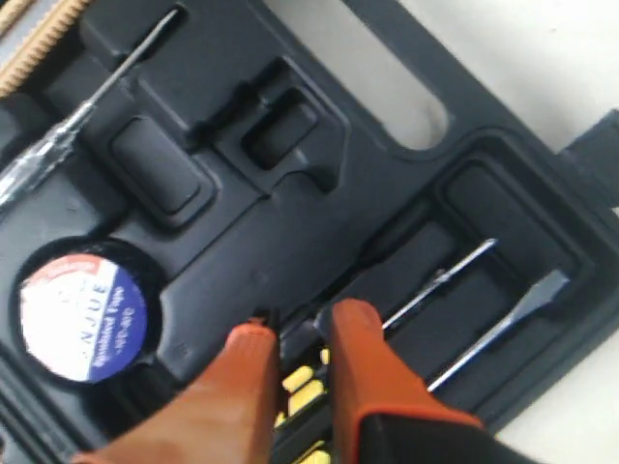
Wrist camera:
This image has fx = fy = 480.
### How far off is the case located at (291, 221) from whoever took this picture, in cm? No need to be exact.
19

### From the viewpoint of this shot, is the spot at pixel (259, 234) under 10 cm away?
No.

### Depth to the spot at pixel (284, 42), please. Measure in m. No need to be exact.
0.18

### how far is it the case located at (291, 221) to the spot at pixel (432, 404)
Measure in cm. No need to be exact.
12

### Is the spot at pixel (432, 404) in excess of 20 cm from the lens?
No.

